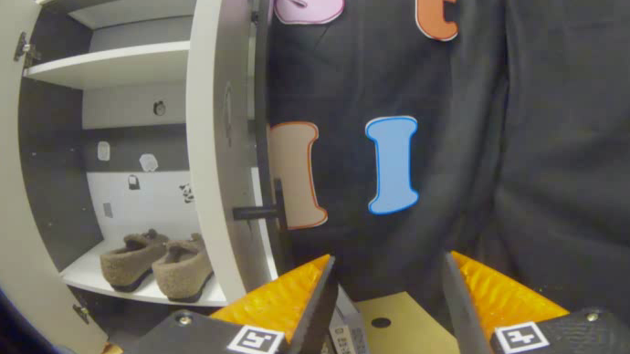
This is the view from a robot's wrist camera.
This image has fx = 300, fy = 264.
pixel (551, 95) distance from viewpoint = 61 cm
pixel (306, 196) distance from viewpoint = 76 cm
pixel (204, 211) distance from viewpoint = 16 cm
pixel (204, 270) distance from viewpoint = 48 cm
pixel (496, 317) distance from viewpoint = 8 cm
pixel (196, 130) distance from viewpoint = 15 cm
